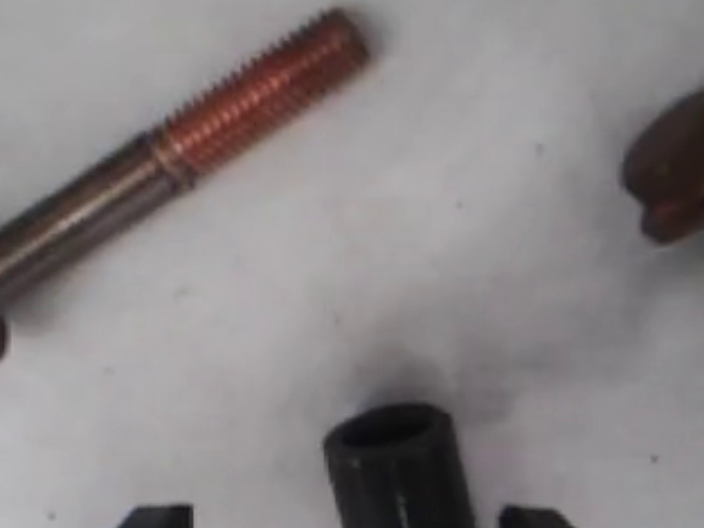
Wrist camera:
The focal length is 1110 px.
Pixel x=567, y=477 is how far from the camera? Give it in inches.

7.1 in

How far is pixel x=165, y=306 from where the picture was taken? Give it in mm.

178 mm

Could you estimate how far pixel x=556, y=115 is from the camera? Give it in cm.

16.8 cm

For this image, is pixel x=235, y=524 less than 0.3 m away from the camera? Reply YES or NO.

YES

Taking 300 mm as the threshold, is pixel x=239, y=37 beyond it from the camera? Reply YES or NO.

NO

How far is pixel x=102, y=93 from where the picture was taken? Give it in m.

0.168 m

